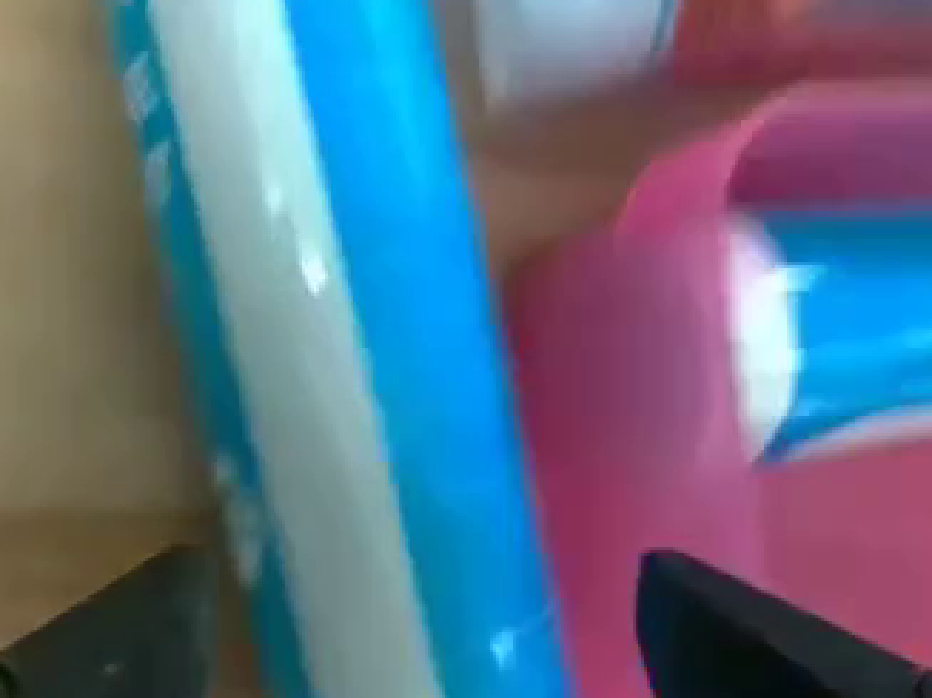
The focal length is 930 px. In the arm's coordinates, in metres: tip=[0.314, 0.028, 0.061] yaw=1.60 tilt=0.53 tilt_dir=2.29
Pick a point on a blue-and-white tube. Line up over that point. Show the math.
Blue-and-white tube: pixel (354, 454)
Spot straight below the gripper: (442, 596)
Gap right in the picture ≈ -0.010 m
Gap up in the picture ≈ 0.017 m
Picture right, in the arm's axes = (cos(yaw), sin(yaw)) = (cos(1.60), sin(1.60)) = (-0.029, 1.000)
Picture up, in the arm's axes = (-sin(yaw), cos(yaw)) = (-1.000, -0.029)
Move = gap right × picture right + gap up × picture up = -0.010 × (-0.029, 1.000) + 0.017 × (-1.000, -0.029) = (-0.017, -0.010) m
Target = tip + move = (0.314, 0.028) + (-0.017, -0.010) = (0.297, 0.018) m
Length of the move = √((-0.017)² + (-0.010)²) = 0.01972 m
Lined up already (within 0.02 m)? 0.01972 < 0.02, so yes
